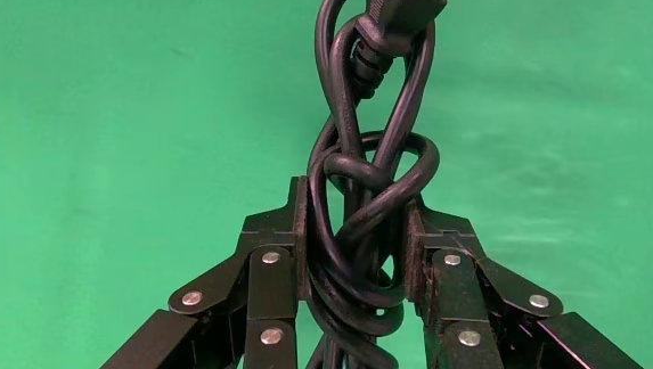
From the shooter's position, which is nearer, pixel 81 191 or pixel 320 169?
pixel 320 169

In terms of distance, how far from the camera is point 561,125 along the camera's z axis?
0.228m

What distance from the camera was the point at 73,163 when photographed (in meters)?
0.260

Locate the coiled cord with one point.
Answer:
[360,157]

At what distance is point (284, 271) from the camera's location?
0.374 feet

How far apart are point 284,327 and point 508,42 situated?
0.595 feet

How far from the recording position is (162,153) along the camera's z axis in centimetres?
25.4

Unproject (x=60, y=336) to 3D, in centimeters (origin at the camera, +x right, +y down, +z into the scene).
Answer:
(-15.1, 8.7, 27.8)

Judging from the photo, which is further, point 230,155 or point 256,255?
point 230,155

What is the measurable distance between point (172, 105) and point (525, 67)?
0.170m

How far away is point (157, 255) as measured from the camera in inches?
10.32

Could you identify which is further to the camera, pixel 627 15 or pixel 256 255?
pixel 627 15

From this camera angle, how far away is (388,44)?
5.36 inches

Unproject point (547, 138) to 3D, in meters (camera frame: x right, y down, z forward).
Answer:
(0.102, -0.021, 0.229)

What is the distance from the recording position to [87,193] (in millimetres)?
261

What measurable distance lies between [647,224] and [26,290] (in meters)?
0.324

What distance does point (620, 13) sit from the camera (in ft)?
0.715

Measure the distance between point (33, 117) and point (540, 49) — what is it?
0.253 m
